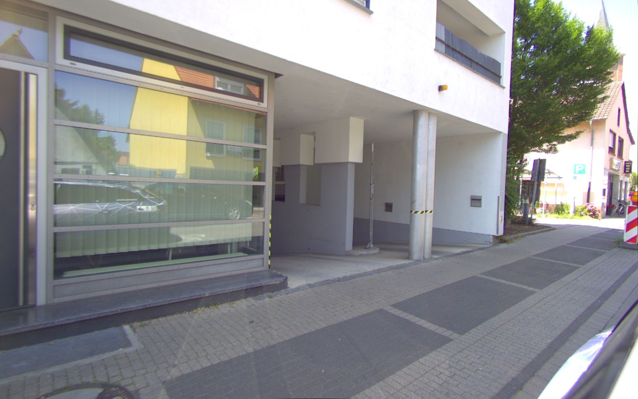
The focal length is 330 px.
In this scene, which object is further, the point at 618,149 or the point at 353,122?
the point at 618,149

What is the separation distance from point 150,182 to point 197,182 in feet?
1.82

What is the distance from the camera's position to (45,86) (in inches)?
127

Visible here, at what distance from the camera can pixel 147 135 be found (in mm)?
4011

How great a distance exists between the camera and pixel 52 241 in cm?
333

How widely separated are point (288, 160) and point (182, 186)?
5340mm

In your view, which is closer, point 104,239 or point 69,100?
point 69,100

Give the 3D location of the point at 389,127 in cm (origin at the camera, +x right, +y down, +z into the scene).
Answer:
(205, -180, 907)

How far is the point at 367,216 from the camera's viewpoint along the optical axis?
41.1ft

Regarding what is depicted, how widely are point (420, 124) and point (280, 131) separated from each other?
178 inches

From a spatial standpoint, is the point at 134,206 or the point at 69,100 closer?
the point at 69,100

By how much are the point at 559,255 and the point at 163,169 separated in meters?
8.40

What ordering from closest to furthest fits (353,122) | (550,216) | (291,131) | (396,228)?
(353,122) → (291,131) → (396,228) → (550,216)

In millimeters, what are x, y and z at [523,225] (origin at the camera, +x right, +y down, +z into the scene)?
(8304, 1135, 13116)

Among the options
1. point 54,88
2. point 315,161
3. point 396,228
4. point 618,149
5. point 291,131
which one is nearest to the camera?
point 54,88

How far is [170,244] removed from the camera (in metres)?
4.31

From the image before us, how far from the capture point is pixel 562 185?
791 inches

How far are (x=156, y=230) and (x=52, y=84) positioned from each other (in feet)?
6.05

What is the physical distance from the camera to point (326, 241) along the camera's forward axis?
8489 millimetres

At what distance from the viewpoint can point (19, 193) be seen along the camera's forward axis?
316 centimetres

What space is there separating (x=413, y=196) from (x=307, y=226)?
3321 mm

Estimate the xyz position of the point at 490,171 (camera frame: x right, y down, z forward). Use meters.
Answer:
(4.87, -0.65, 9.14)

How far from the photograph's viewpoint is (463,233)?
9715 mm
